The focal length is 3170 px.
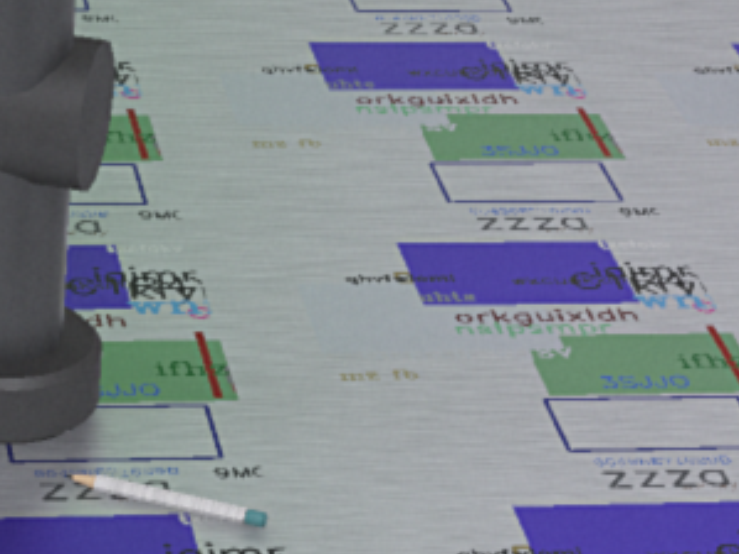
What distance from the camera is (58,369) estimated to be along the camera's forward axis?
57.20 inches

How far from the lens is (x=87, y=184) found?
1425 millimetres

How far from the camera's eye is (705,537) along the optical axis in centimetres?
144.2

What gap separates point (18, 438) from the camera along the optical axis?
145.3cm

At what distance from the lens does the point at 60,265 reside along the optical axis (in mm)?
1450

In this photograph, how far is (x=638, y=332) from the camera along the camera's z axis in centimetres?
161.3

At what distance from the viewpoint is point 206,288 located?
1.613 meters

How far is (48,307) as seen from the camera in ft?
4.767

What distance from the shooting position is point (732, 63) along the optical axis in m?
1.935
